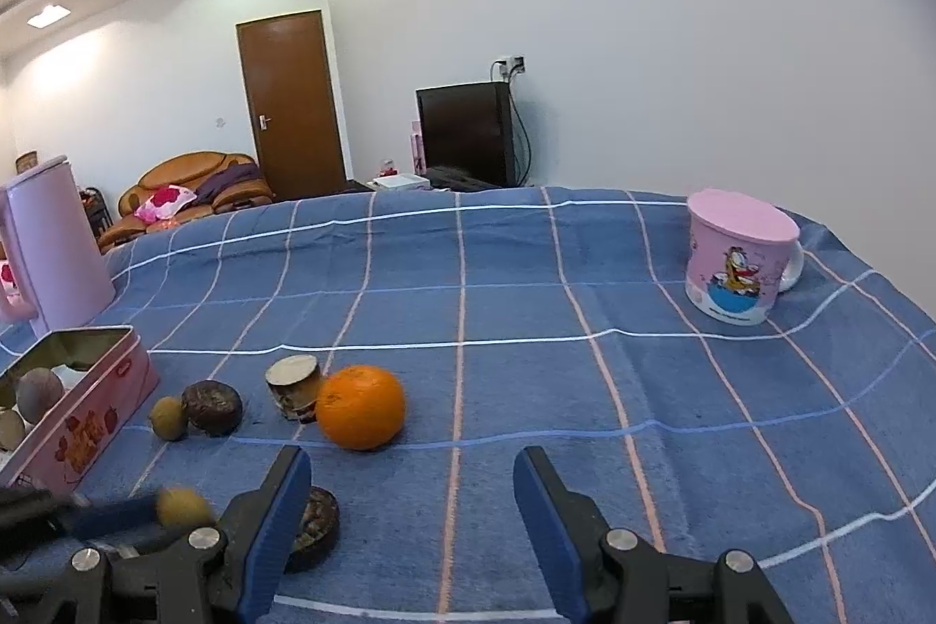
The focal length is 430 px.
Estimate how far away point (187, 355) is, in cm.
31.8
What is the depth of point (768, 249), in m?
0.219
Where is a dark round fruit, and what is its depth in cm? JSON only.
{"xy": [213, 405], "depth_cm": 22.6}
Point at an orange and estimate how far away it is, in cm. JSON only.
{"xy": [360, 402], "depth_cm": 20.1}
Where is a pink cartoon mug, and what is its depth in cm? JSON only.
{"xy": [745, 251], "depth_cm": 23.0}
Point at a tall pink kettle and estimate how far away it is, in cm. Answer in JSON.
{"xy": [62, 280], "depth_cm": 39.0}
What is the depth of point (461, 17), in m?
1.562
